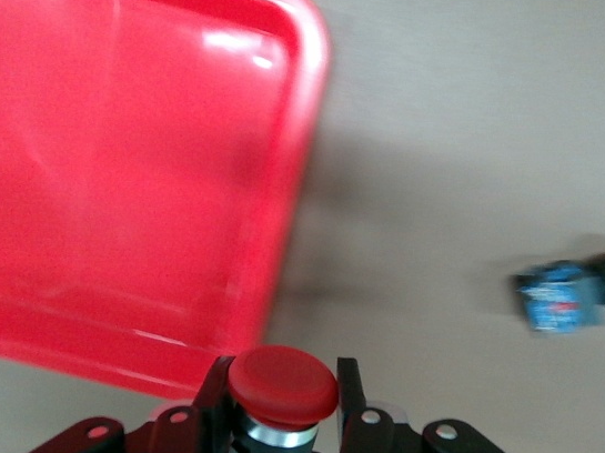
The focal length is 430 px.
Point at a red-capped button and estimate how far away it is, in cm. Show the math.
Location: (282, 385)
Opposite edges: (230, 388), (336, 388)
Size in the image = 336 - 230 = 106 px
Physical size ≈ 3.4 cm
Depth = focal length · physical size / size in the image = 430 · 3.4 / 106 = 13.8 cm
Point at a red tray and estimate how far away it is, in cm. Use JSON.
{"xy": [139, 86], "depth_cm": 26.0}
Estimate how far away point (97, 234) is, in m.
0.29
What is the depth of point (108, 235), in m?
0.29
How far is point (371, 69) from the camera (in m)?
0.25
